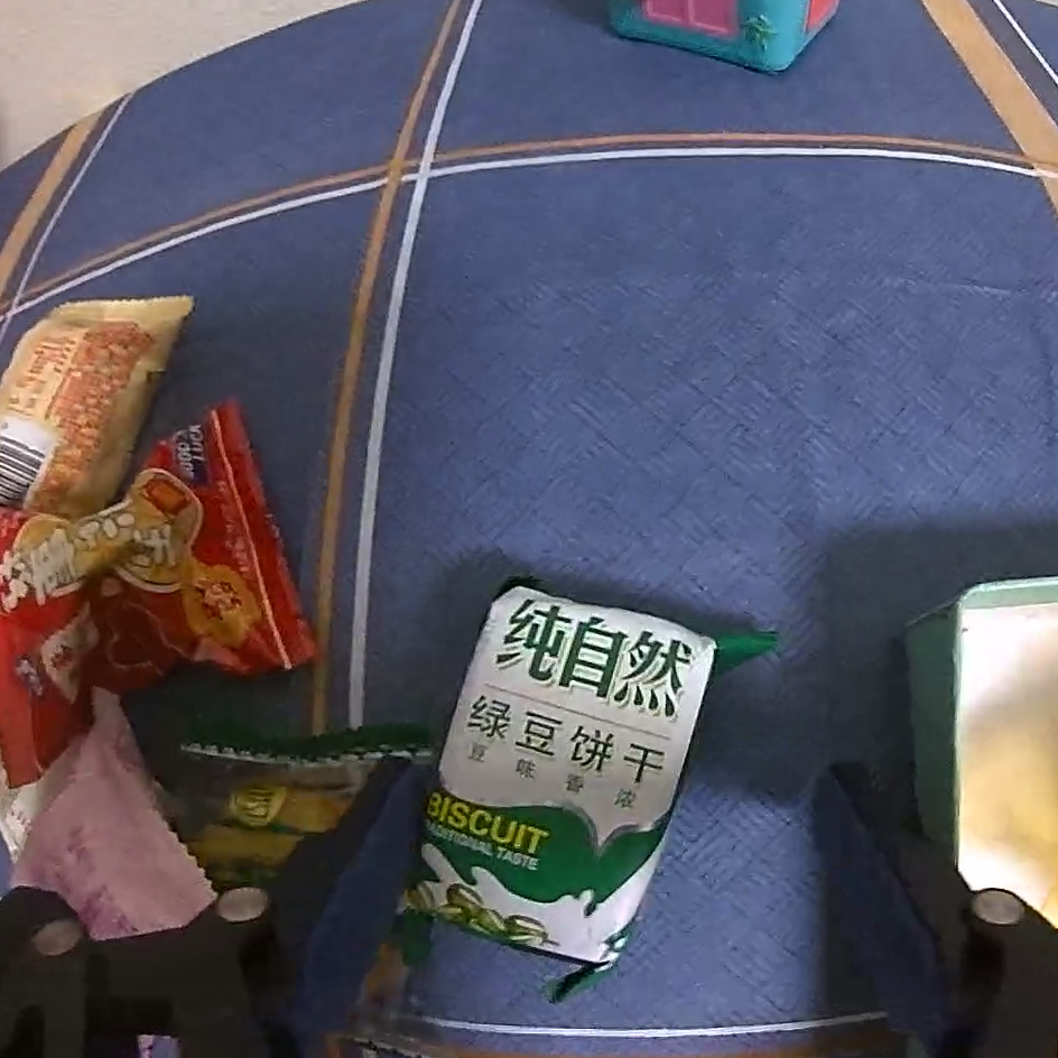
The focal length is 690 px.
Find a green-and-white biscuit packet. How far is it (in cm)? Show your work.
Location: (573, 726)
Edge pixels: (456, 710), (671, 812)
Size in the image = sqrt((671 - 456)^2 + (812 - 710)^2) = 238 px
Physical size ≈ 4.1 cm
Depth = focal length * physical size / size in the image = 690 * 4.1 / 238 = 11.9 cm
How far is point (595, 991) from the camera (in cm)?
12.2
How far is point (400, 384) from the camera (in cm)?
15.8
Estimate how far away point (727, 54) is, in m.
0.173
